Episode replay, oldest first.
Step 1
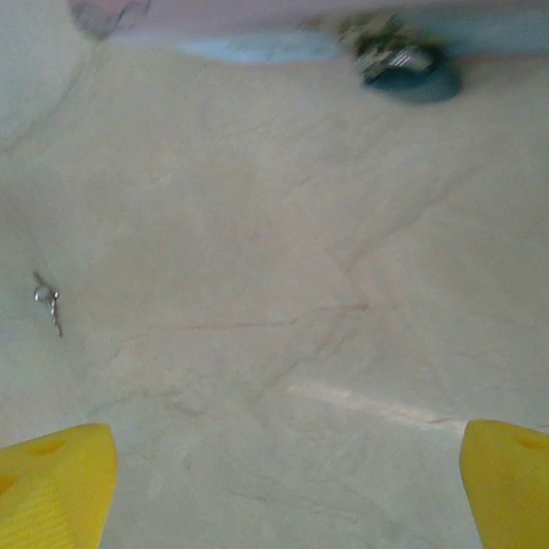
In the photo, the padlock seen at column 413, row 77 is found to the right of the gripper.
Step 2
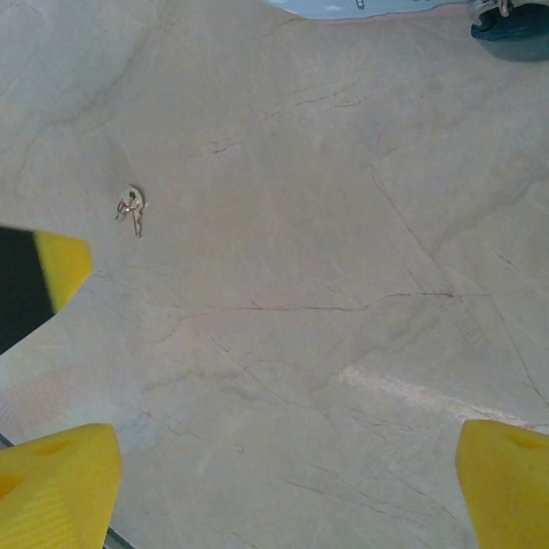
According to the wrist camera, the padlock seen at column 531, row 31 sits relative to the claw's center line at 8 centimeters up.
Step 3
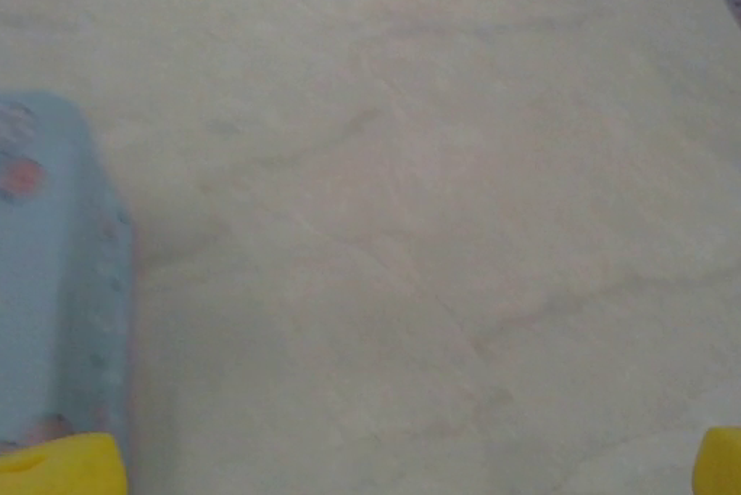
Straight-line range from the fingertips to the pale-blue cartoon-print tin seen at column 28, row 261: 12 centimeters.
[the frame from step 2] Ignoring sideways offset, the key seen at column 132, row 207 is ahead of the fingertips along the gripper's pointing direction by 20 centimeters.
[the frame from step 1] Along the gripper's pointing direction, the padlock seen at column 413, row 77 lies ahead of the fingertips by 7 centimeters.
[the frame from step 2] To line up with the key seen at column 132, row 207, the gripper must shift left.
